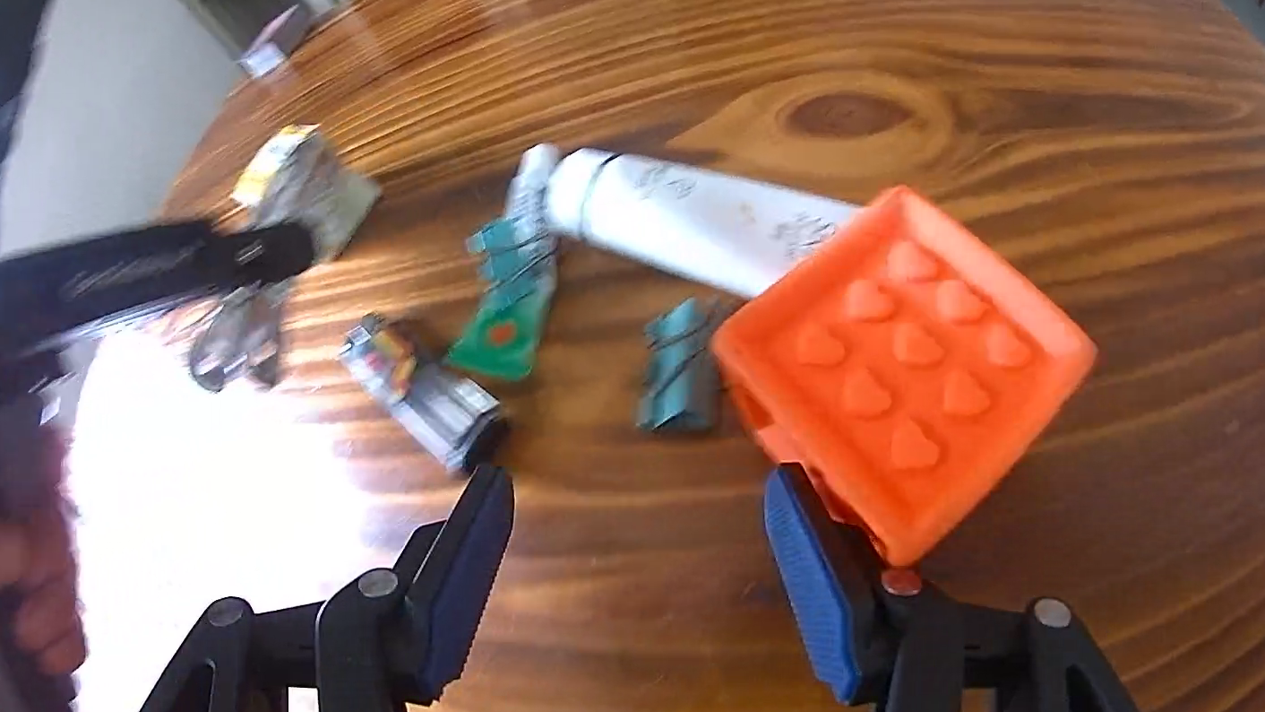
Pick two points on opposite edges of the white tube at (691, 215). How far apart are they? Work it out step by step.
True size ≈ 3.4 cm
Opposite edges: (677, 275), (703, 170)
Size in the image = sqrt((703 - 677)^2 + (275 - 170)^2) = 108 px
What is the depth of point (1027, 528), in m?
0.10
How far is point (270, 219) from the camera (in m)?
0.20
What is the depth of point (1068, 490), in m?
0.10
